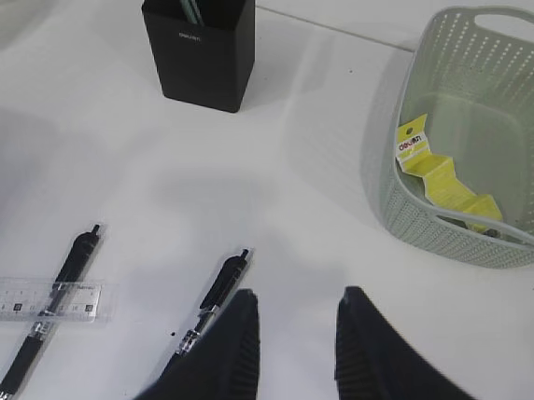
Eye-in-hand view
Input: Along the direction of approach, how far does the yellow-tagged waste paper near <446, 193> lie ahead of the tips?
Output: 27.8 centimeters
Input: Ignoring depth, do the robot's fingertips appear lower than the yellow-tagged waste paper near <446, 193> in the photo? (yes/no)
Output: Yes
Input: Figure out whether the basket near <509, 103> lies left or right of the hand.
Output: Right
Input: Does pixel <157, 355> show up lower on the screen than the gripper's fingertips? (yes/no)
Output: Yes
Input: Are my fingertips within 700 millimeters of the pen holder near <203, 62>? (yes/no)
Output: Yes
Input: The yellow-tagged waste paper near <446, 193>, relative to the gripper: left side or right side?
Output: Right
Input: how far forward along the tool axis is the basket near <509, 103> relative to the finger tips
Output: 35.2 centimeters
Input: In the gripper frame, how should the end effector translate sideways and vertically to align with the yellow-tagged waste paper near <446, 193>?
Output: Right by 14.1 centimeters; down by 8.8 centimeters
